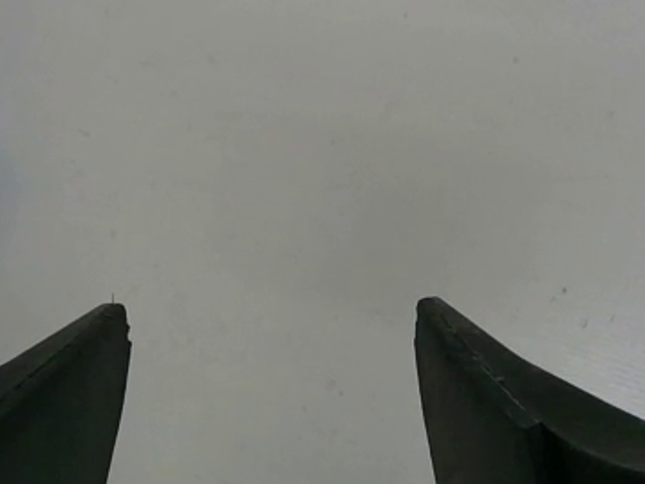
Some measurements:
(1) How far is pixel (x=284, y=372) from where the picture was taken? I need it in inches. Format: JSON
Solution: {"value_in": 15.0}
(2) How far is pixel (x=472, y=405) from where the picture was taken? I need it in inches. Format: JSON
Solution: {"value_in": 4.0}
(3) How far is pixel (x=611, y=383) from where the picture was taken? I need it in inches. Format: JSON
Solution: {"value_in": 13.5}
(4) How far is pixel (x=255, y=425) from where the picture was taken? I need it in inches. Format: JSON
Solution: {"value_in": 14.8}
